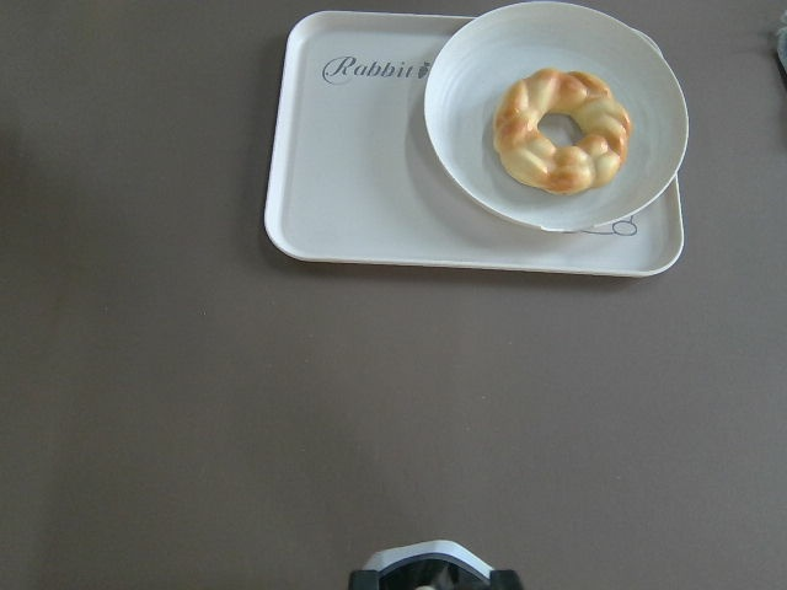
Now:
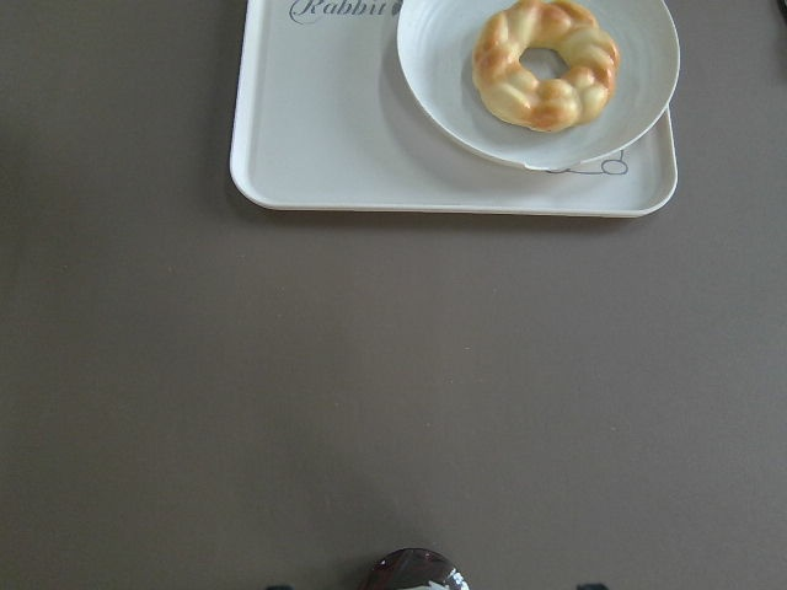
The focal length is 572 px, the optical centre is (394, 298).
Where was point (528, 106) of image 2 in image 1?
[545, 171]
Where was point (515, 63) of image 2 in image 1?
[534, 130]
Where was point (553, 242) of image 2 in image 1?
[566, 299]
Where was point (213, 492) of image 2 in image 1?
[242, 529]
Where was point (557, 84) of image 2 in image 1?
[573, 151]
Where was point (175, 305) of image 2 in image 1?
[209, 349]
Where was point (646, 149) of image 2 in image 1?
[654, 211]
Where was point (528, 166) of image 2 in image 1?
[544, 228]
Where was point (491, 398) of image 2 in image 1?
[505, 447]
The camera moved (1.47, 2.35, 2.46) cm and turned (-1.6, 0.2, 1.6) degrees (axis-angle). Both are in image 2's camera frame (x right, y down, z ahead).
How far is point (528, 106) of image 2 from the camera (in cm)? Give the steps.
In image 1: (545, 171)
Lens distortion: small
With the camera's turn undone = (545, 171) rotated by (1.6, -0.2, -1.6) degrees = (540, 150)
Shift in y = 150 - 106 = 44 px
Pixels from centre = 150 - 298 = -148 px
Depth = (focal length · move down - pixels from centre · move ahead) / shift = (572 · 2.35 - (-148) · 2.46) / 44 = (1344.2 - (-364.08)) / 44 = 1708.28 / 44 = 38.8 cm
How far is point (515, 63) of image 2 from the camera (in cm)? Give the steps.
In image 1: (534, 130)
Lens distortion: small
With the camera's turn undone = (534, 130) rotated by (1.6, -0.2, -1.6) degrees = (528, 109)
Shift in y = 109 - 63 = 46 px
Pixels from centre = 109 - 298 = -189 px
Depth = (focal length · move down - pixels from centre · move ahead) / shift = (572 · 2.35 - (-189) · 2.46) / 46 = (1344.2 - (-464.94)) / 46 = 1809.14 / 46 = 39.3 cm
